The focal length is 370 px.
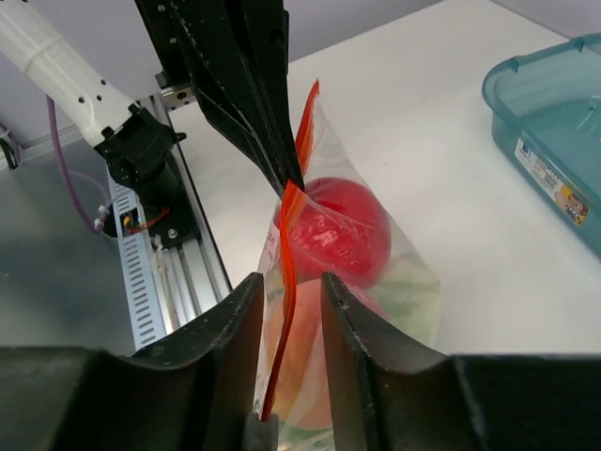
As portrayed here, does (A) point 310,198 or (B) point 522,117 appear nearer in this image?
(A) point 310,198

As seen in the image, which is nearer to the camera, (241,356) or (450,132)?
(241,356)

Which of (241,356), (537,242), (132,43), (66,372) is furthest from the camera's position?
(132,43)

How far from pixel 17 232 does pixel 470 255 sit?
682mm

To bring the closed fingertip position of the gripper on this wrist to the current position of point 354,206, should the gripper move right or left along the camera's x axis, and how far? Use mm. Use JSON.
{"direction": "right", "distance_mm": 36}

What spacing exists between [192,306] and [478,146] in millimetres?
458

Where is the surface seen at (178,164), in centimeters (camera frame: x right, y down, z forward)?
(-20.2, -10.6, 61.2)

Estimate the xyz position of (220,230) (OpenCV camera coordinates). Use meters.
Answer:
(-0.114, 0.003, 0.524)

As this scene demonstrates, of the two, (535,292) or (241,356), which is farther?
(535,292)

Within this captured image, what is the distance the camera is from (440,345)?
1.268 ft

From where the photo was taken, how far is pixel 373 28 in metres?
0.834

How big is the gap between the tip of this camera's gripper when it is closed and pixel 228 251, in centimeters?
36.4

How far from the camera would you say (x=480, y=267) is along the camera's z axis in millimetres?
429

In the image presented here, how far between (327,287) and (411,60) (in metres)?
0.681

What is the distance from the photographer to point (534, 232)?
44.2 cm

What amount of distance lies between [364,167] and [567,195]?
25.3cm

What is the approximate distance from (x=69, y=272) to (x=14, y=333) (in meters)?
0.097

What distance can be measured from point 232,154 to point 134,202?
0.174 m

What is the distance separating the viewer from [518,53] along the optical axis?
0.646 metres

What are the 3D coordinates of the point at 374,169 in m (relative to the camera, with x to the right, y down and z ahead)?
(0.109, -0.087, 0.542)

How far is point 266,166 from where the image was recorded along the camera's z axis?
0.685 feet

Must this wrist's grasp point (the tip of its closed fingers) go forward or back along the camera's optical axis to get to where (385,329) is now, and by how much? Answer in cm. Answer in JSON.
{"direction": "back", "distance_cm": 6.0}

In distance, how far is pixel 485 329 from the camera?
0.388 metres

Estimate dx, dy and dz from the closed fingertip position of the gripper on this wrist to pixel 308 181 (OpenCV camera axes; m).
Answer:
(0.009, -0.048, 0.066)

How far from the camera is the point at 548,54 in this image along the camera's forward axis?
51.0cm

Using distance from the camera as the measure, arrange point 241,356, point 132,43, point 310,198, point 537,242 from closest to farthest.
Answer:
point 241,356 < point 310,198 < point 537,242 < point 132,43

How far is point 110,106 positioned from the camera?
0.432 m
